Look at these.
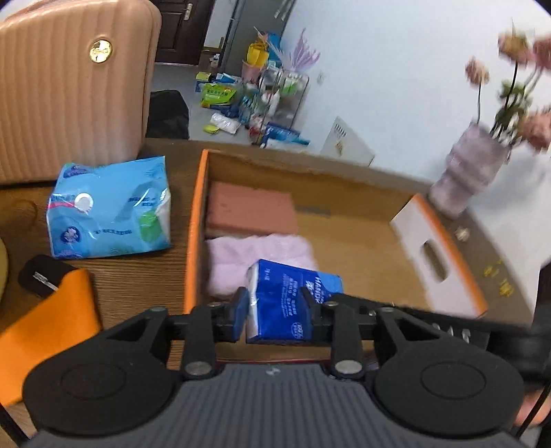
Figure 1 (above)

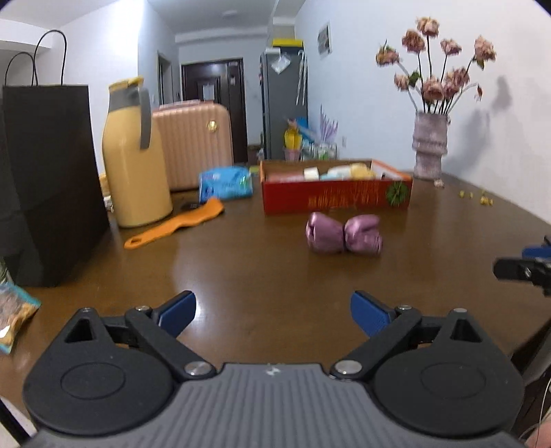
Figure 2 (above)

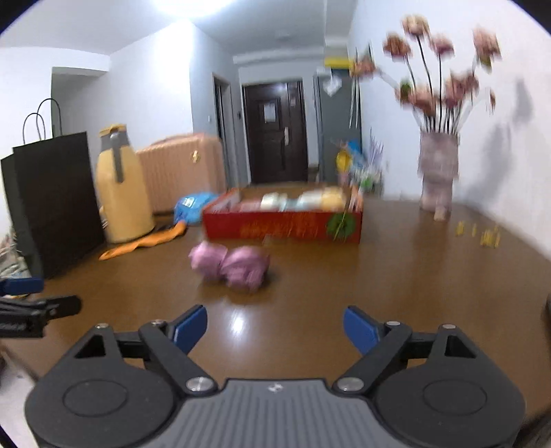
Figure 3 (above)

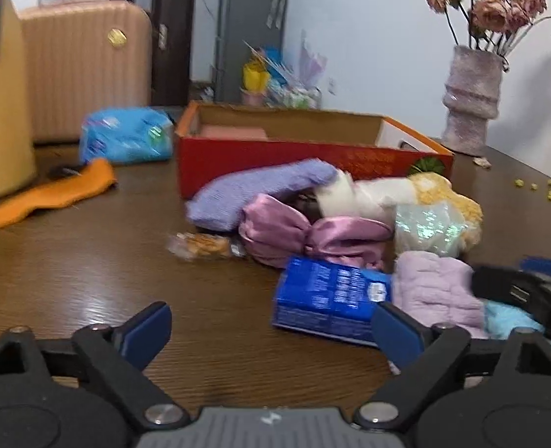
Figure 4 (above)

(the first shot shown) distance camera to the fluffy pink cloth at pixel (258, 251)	0.235 m
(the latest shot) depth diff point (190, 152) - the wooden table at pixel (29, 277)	0.123 m
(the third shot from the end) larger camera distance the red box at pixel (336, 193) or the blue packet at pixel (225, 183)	the blue packet
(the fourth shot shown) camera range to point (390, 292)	0.232 m
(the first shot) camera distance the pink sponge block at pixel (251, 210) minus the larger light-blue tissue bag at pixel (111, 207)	0.080 m
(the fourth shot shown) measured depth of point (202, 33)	4.198 m
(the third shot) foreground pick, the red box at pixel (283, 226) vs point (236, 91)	the red box at pixel (283, 226)
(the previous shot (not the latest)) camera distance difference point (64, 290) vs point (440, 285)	0.061 m
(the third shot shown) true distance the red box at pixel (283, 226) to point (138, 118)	3.220 m
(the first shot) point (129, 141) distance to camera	0.257 m
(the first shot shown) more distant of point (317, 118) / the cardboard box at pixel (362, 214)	point (317, 118)
